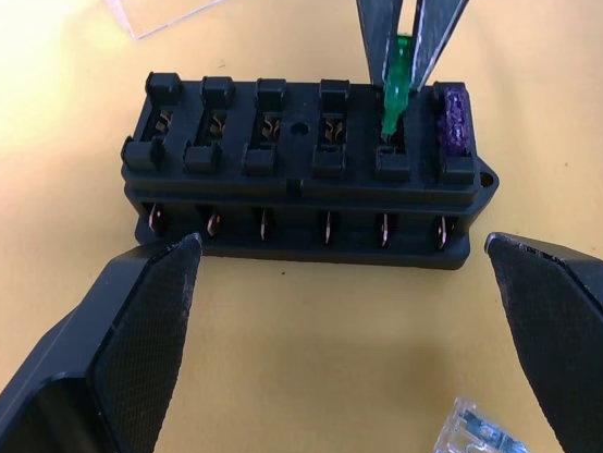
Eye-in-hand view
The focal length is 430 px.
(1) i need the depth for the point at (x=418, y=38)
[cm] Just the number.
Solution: 10.2
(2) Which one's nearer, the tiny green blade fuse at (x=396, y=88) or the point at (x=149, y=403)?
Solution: point at (x=149, y=403)
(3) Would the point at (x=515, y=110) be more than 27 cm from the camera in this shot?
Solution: no
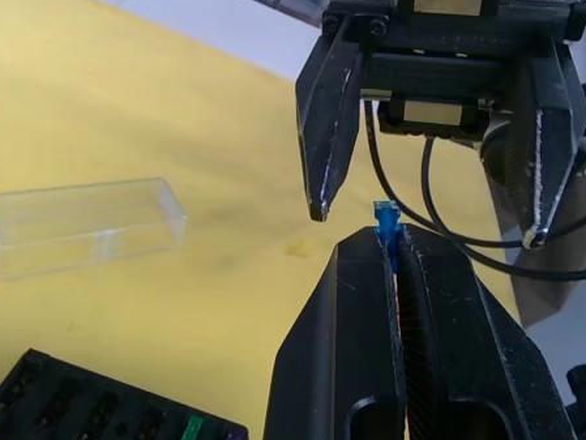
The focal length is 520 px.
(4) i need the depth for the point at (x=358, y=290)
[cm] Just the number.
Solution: 7.0
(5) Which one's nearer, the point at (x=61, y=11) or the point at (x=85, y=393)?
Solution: point at (x=85, y=393)
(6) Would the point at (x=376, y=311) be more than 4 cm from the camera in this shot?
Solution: yes
